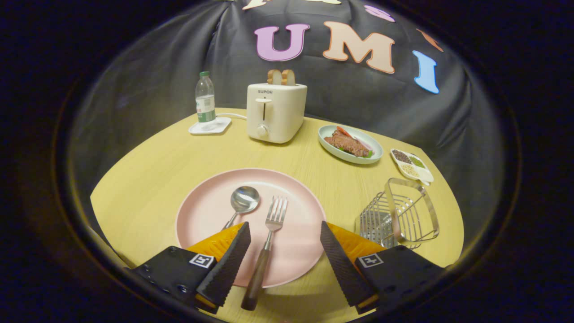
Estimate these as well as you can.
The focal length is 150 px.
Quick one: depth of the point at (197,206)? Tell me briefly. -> Maybe 190 mm.
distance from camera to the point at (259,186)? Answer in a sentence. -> It's about 251 mm away.
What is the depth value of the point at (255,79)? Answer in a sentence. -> The depth is 625 mm.
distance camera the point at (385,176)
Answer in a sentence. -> It's about 320 mm away.
